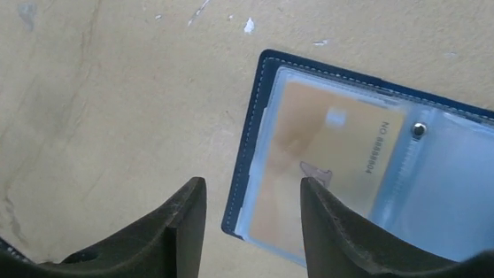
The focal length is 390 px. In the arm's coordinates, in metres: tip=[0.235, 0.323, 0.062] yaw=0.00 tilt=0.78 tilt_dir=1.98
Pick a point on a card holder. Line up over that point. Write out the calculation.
Card holder: at (474, 181)
Where the gripper would land: (290, 158)
Gap right in the image ~ 0.083 m
Gap up in the image ~ -0.002 m
Image right, in the arm's axes = (cos(yaw), sin(yaw)) = (cos(0.00), sin(0.00)) = (1.000, 0.000)
Image up, in the arm's axes = (-sin(yaw), cos(yaw)) = (0.000, 1.000)
Move = gap right * image right + gap up * image up = 0.083 * (1.000, 0.000) + (-0.002) * (0.000, 1.000) = (0.083, -0.002) m
Target = tip + move = (0.235, 0.323) + (0.083, -0.002) = (0.318, 0.321) m
Distance to move = sqrt(0.083**2 + (-0.002)**2) = 0.083 m
Lined up already (within 0.02 m)? 0.083 >= 0.02, so no
